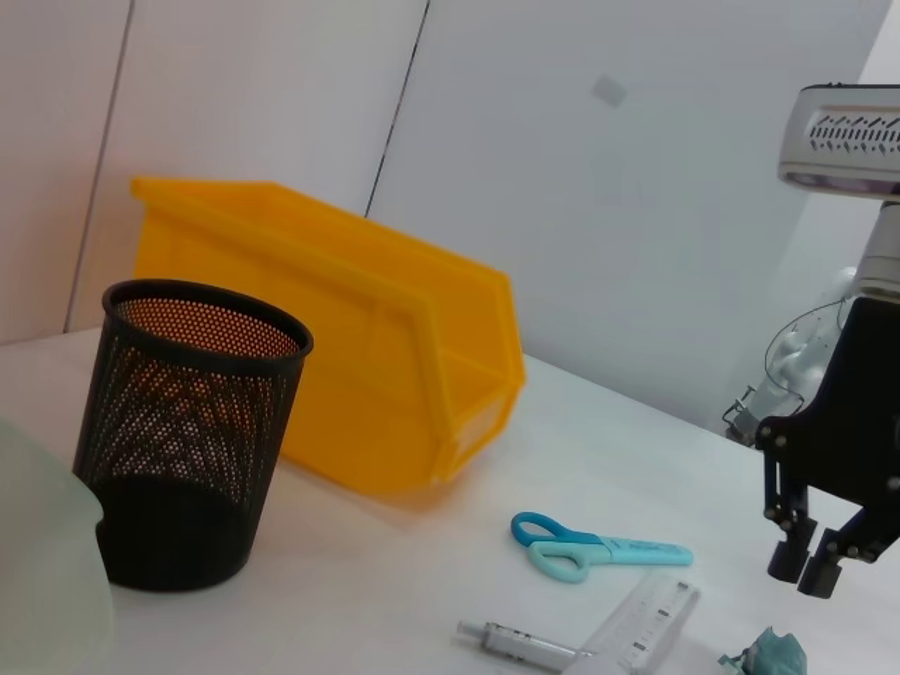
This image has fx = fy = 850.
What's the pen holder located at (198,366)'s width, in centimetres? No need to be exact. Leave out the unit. 7
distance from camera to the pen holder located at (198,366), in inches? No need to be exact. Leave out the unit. 12
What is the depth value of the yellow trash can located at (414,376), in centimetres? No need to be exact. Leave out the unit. 42
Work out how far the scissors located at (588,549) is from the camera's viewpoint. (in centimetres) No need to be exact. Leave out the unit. 47
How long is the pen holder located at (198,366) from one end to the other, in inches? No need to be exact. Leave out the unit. 5
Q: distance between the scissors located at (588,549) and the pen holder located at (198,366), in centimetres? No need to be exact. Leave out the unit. 25
